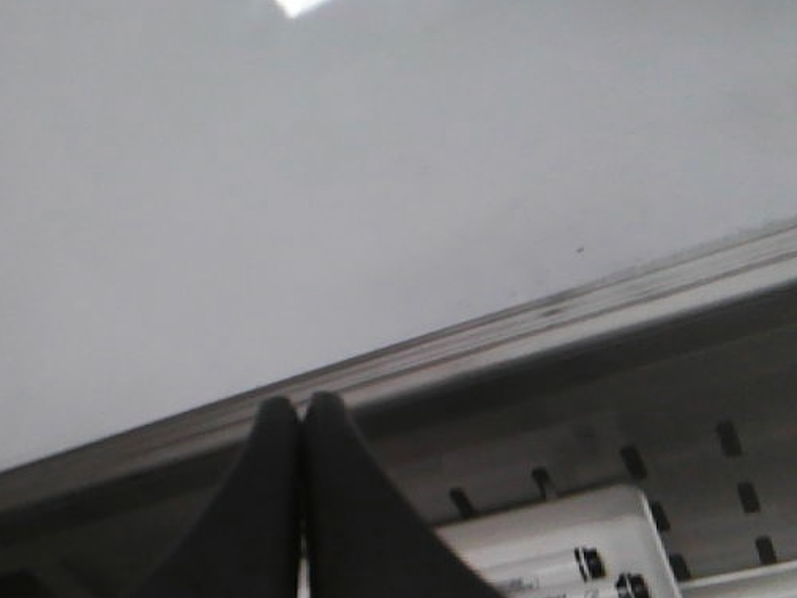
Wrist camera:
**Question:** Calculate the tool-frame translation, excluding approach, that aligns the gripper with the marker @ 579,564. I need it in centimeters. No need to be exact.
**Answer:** right by 13, down by 19

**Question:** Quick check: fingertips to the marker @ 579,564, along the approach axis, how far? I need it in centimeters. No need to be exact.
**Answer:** 18

